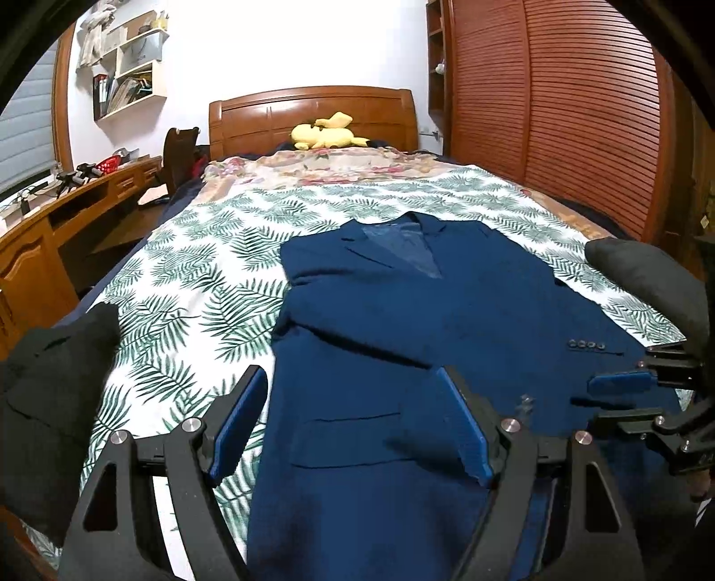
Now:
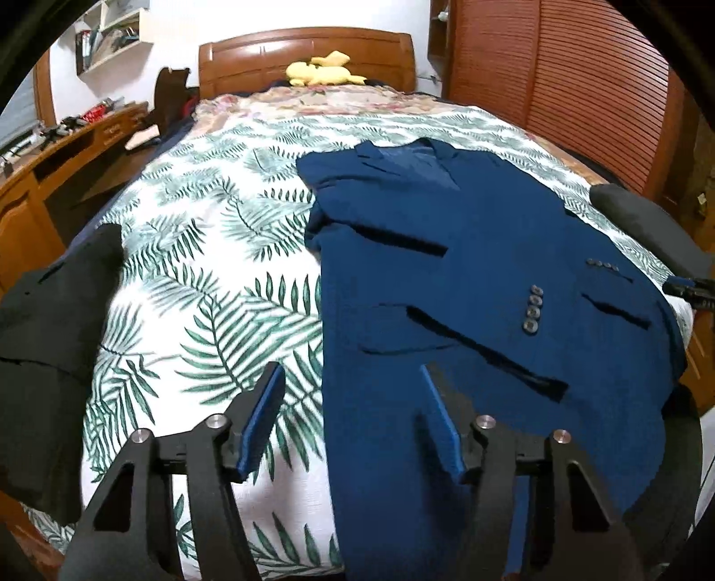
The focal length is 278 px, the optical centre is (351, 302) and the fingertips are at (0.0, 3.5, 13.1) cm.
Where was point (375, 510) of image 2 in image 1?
out of view
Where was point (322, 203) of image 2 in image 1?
[289, 304]
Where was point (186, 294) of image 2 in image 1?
[166, 385]
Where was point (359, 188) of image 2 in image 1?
[329, 285]
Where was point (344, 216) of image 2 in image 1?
[307, 321]
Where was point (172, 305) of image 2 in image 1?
[155, 394]
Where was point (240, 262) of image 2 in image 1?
[213, 360]
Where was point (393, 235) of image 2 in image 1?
[353, 342]
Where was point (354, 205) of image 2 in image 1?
[319, 308]
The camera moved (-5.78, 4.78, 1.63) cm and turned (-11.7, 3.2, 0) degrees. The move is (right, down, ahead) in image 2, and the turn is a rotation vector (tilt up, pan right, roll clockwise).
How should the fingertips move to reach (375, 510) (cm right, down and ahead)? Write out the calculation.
Match in image 1: out of view, so can't triangulate
Depth by eye ≈ 10.3 cm
Right of the camera ≈ 1.1 cm
Down from the camera ≈ 9.8 cm
Offset = (right, down, depth) - fingertips = (1.1, 9.8, 10.3) - (0.0, 3.5, 13.1) = (1.1, 6.3, -2.8) cm
If I closed now, would that point be between the fingertips? no
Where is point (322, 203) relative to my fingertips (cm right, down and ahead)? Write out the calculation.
Match in image 1: (289, 304)
Lens distortion: small
With the camera's turn undone = (289, 304) rotated by (11.7, -3.2, 0) degrees = (271, 246)
Disparity in x = 271 - 322 = -51 px
Pixels from centre = 271 - 351 = -80 px
Depth = (focal length · move right - pixels from centre · move ahead) / disparity = (278 · (-5.78) - (-80) · 1.63) / (-51) = (-1606.84 - (-130.4)) / (-51) = -1476.44 / (-51) = 28.9 cm
Right of the camera ≈ -3.1 cm
Down from the camera ≈ -10.9 cm
Offset = (right, down, depth) - fingertips = (-3.1, -10.9, 28.9) - (0.0, 3.5, 13.1) = (-3.1, -14.4, 15.8) cm
If I closed now, would that point be between the fingertips? no
